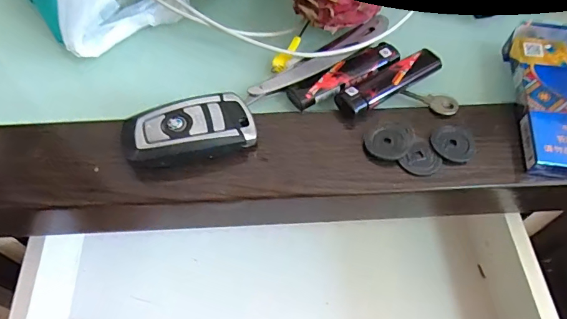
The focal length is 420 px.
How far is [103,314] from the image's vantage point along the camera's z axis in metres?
0.358

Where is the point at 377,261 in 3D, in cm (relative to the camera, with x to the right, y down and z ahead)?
(8.3, 9.0, 37.6)

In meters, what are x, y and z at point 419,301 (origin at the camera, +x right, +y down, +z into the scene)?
(0.115, 0.119, 0.358)

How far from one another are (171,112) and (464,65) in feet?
0.644

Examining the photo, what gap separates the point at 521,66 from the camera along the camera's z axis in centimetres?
27.1

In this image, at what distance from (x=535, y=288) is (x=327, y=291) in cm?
15.7

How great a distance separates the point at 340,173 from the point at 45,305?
249 mm

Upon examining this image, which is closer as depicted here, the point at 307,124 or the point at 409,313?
the point at 307,124

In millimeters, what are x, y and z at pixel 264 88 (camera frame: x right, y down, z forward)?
(-12, -46, 276)

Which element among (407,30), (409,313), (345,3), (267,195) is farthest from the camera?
(409,313)

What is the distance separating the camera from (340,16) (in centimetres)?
27.8

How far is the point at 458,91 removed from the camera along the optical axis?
0.276 metres

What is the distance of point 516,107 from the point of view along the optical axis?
0.878 ft

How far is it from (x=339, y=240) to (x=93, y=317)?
22.1 cm

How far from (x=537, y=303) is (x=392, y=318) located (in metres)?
0.108

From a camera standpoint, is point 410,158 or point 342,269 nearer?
point 410,158

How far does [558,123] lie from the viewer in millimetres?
246

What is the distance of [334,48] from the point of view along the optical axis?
0.298 meters

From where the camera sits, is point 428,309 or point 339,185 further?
point 428,309

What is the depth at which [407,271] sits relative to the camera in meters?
0.370

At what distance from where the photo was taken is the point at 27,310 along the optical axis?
0.302 meters

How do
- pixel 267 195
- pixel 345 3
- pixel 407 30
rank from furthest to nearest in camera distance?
pixel 407 30 → pixel 345 3 → pixel 267 195

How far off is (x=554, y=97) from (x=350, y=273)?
0.209 m
